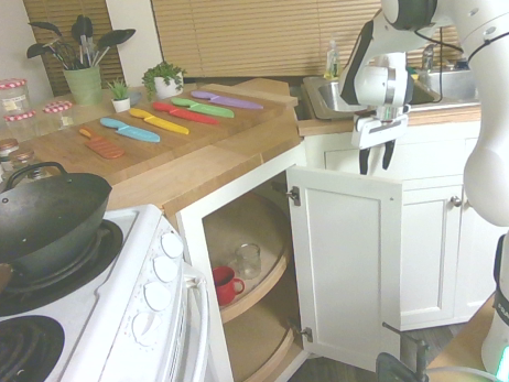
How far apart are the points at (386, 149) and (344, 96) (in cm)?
28.3
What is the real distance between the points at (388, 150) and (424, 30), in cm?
49.8
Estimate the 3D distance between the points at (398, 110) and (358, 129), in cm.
12.2
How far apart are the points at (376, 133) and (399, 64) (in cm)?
20.3
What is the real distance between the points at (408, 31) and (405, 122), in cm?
45.3
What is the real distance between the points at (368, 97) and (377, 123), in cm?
14.2
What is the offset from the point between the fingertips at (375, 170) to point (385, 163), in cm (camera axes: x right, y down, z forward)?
3.2, -1.8, 1.9
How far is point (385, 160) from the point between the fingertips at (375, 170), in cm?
4.5
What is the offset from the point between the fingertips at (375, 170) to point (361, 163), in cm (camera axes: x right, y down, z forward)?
-4.3, -2.2, -4.0
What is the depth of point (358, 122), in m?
1.132
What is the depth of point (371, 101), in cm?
105.0
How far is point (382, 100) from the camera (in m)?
1.044
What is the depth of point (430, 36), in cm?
84.8
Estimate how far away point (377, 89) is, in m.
1.030
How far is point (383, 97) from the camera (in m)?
1.038
